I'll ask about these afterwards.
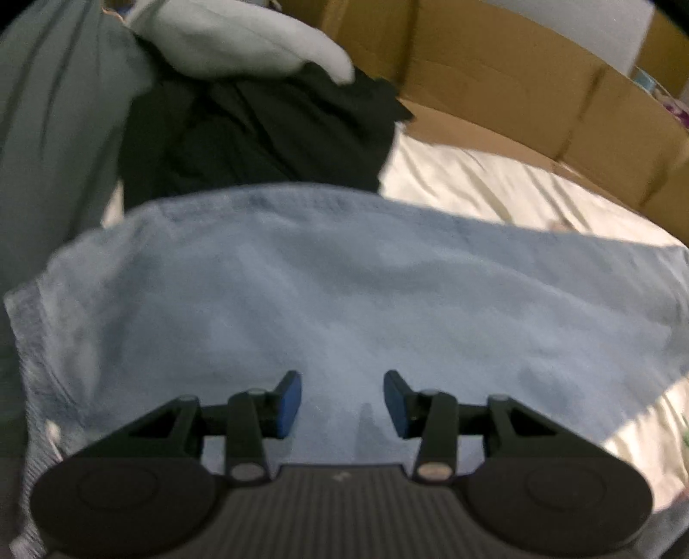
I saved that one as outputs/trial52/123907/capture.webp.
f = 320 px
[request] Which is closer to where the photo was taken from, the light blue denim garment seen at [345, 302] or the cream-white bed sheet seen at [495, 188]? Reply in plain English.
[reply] the light blue denim garment
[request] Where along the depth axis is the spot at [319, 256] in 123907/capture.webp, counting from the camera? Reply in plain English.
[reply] Roughly 23.7 cm.
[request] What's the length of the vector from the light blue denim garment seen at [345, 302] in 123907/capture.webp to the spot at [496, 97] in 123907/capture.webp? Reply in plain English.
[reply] About 46.9 cm, straight-line.
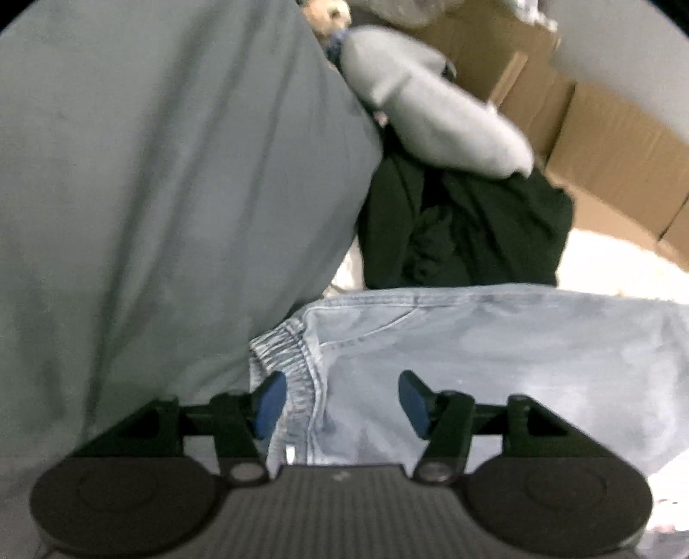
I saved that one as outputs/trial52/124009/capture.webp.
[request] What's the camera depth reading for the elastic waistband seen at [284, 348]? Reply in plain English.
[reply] About 28.8 cm from the camera.
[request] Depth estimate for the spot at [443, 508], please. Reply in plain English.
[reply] 4.4 cm or so.
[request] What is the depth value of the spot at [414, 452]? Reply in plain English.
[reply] It's about 26.0 cm away.
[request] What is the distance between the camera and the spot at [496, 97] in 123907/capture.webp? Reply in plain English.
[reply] 42.2 cm, roughly.
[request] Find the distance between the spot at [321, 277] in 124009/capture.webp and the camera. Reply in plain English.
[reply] The camera is 31.5 cm from the spot at [321, 277] in 124009/capture.webp.
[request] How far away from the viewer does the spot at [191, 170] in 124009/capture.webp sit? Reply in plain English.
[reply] Somewhere near 16.7 cm.
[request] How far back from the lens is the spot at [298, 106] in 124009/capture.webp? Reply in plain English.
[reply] Roughly 22.2 cm.
